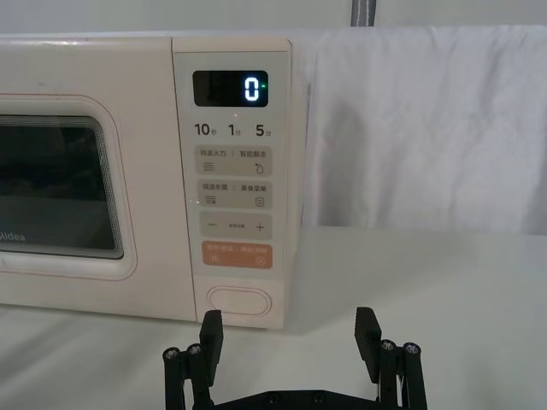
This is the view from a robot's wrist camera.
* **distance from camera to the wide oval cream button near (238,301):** 30 cm
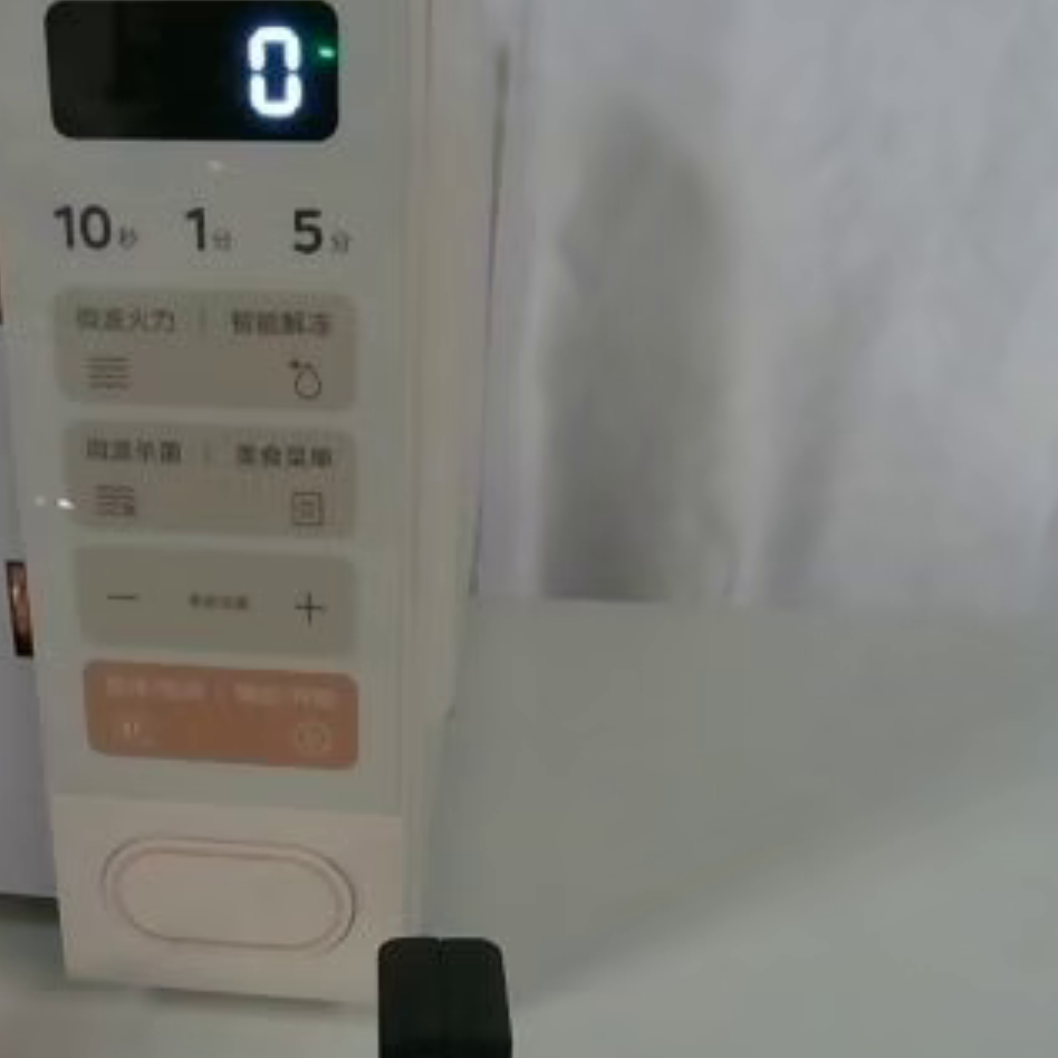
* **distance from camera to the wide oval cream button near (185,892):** 30 cm
